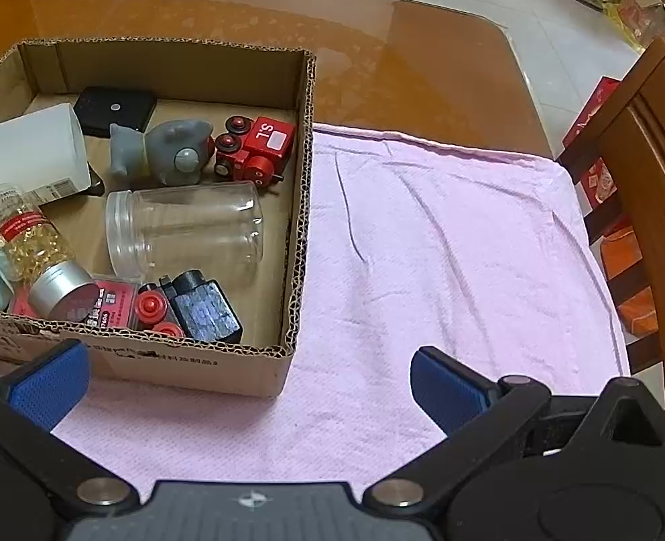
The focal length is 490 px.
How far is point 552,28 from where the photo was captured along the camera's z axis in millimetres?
2211

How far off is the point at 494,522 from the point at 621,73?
9.114 feet

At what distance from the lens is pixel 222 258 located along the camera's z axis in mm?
295

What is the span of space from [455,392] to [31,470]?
0.303 feet

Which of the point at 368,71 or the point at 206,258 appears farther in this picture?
the point at 368,71

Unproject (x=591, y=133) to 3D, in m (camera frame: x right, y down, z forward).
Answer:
(0.314, -0.153, 0.521)

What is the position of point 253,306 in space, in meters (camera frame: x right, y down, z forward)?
(-0.049, 0.023, 0.310)

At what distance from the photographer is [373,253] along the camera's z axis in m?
0.362

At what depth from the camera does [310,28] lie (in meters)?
0.500

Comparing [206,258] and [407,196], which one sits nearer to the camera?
[206,258]

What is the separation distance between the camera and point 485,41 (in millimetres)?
554

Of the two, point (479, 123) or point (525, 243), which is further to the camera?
point (479, 123)

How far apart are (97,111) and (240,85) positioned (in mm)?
122

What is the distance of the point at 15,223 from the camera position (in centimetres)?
24.2

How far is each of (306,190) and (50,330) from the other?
0.160m

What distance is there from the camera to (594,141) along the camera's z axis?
520 mm

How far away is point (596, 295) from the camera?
1.232 ft

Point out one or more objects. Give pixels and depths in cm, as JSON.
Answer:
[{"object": "red toy train", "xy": [259, 150], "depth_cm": 33.6}, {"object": "pink cloth", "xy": [437, 241], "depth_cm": 37.8}, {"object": "dark block toy", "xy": [202, 301], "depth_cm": 27.3}, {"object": "grey toy animal", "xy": [165, 154], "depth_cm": 30.7}, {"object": "cardboard box", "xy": [303, 187], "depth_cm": 28.6}, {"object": "white plastic container", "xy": [25, 160], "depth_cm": 27.4}]
